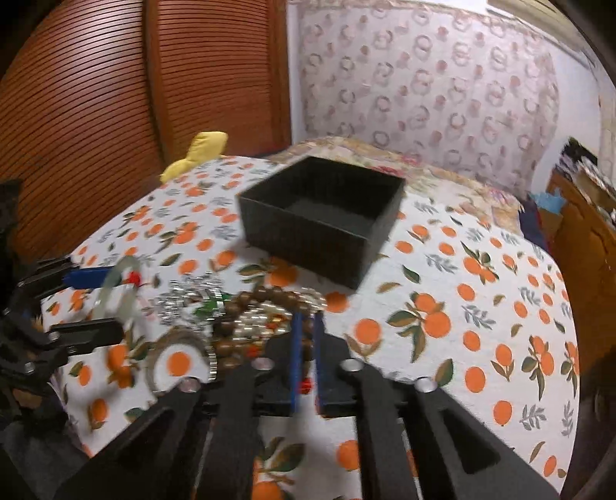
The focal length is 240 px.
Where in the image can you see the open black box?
(321, 215)

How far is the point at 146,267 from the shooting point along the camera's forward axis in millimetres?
224

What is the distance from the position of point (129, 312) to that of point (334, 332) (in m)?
0.144

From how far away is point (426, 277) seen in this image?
8.11 inches

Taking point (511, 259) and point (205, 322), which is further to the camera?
point (511, 259)

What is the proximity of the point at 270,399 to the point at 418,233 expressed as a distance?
9.77 inches

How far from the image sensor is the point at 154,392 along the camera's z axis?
12.8 cm

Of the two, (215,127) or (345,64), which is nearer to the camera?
(215,127)

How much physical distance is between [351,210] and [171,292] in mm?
224

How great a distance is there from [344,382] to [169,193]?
0.413m

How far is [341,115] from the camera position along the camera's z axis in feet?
6.120

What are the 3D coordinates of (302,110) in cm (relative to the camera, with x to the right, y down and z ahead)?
(-4.3, -147.0, 201.6)

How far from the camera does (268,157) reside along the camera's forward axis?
3.681ft

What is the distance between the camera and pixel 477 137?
1350mm

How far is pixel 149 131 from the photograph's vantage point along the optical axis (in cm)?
64.5

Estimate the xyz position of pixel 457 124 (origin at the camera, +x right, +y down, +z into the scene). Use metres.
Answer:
(1.216, -1.085, 1.390)

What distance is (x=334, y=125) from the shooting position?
1.959 m

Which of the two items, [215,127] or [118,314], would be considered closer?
[118,314]
